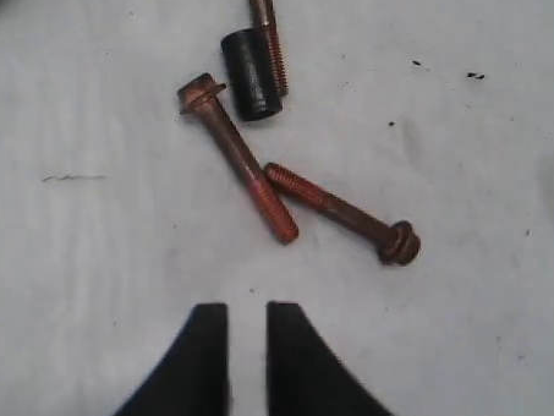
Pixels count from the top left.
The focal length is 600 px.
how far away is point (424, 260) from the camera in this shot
0.277m.
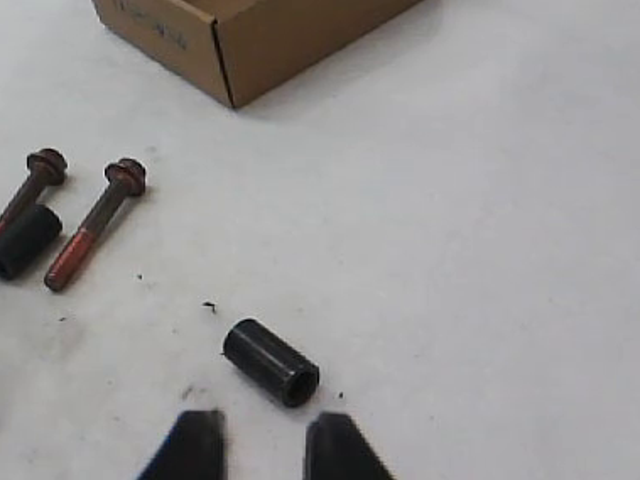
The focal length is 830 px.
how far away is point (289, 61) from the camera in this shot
0.436m.
